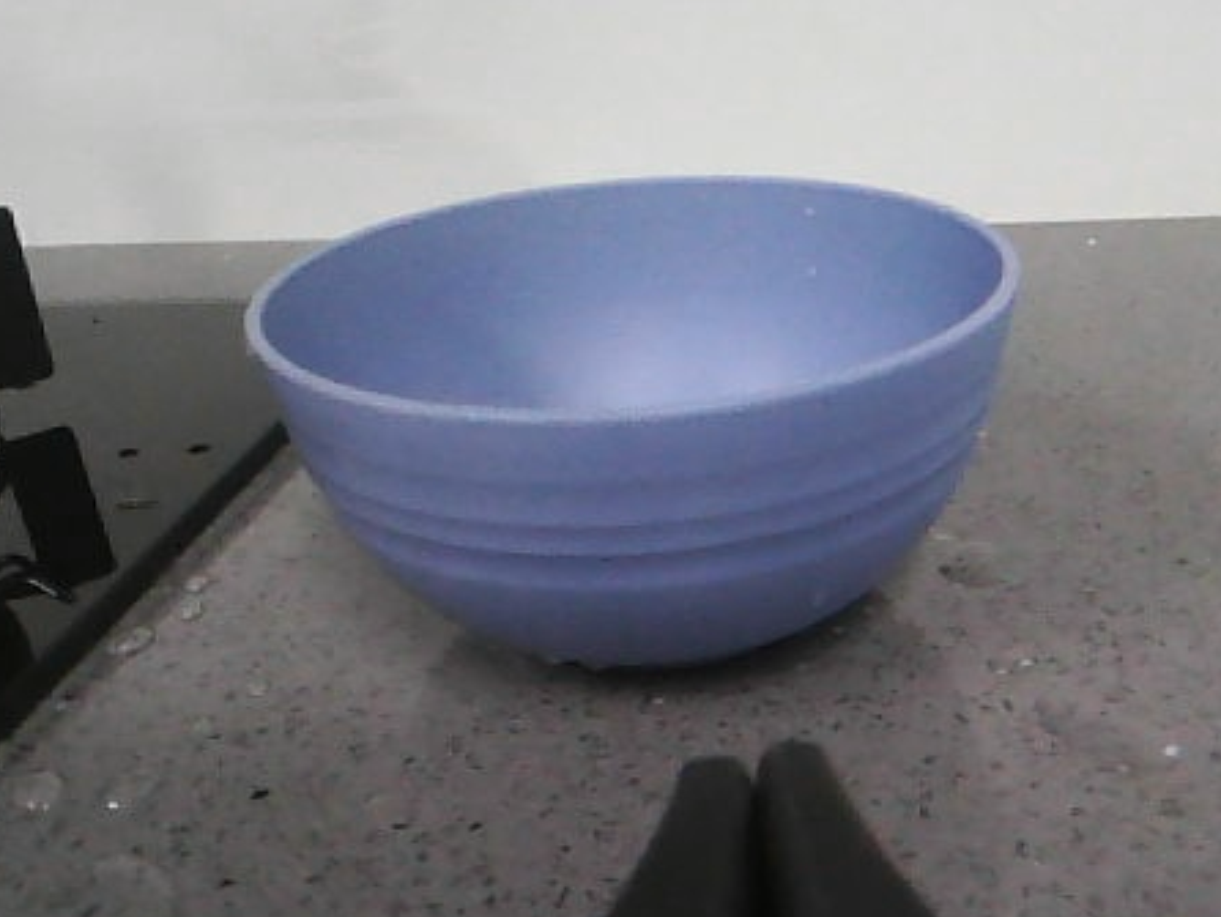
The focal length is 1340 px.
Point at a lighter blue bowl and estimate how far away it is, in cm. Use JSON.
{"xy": [636, 420], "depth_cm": 20.3}
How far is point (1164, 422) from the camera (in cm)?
37.6
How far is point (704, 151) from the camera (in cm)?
56.4
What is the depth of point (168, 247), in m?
0.586
